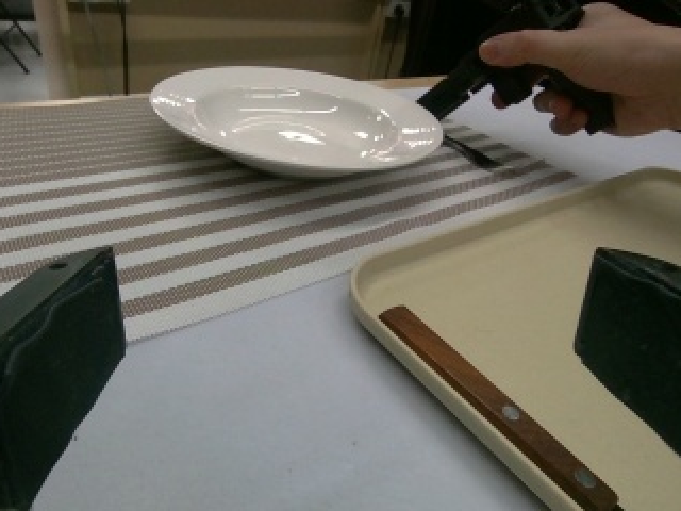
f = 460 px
Relative to the camera, the spot at pixel column 381, row 96 sits at a depth of 406 mm.
The distance between the camera and the white plate at column 296, row 113 comes out to 403 mm.
In the real scene, the spot at pixel column 139, row 241 and the white plate at column 296, row 113 are separated by 220 mm, point to point.
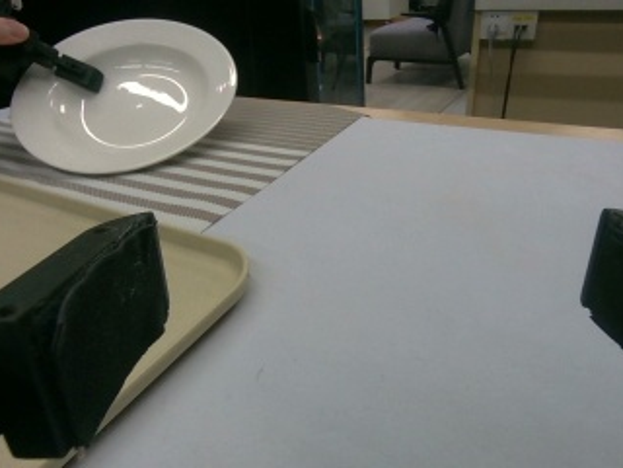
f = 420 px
Relative to the camera, the spot at pixel column 287, row 260 sits at a depth of 253 mm.
The distance between the camera and the striped placemat at column 254, row 155 comes out to 402 mm.
In the real scene, the striped placemat at column 254, row 155 and the plate at column 121, row 92 are separated by 166 mm, point to point.
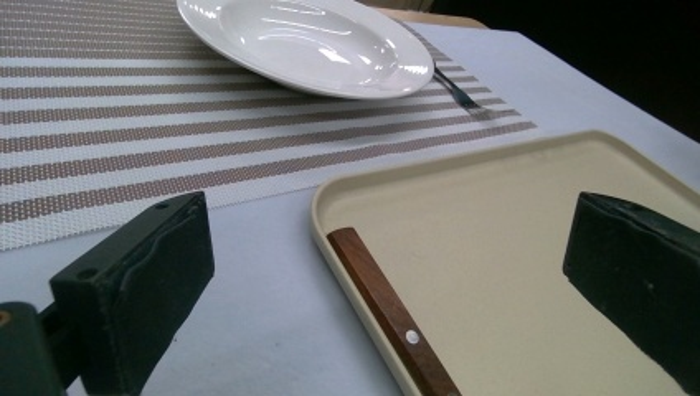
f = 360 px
Relative to the camera, the knife handle at column 393, row 314 sits at a depth of 155 mm.
The distance between the camera and the plate at column 306, row 45 comes out to 339 mm.
In the real scene, the knife handle at column 393, row 314 and the plate at column 306, row 45 are separated by 276 mm, point to point.
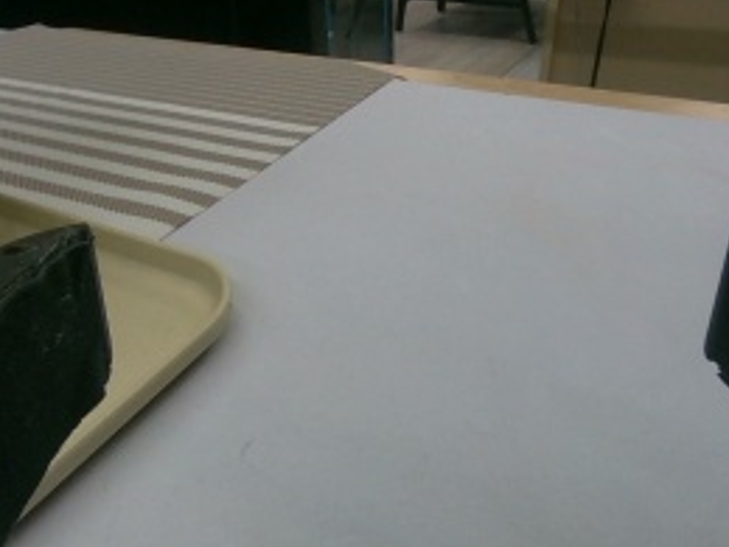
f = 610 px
Relative to the camera, the tray at column 150, row 293 sits at a depth of 240 mm.
The distance between the camera and the spot at pixel column 511, row 29 comes out to 3464 mm.
In the real scene, the spot at pixel column 21, row 60 and the tray at column 150, row 293 are separated by 429 mm, point to point.
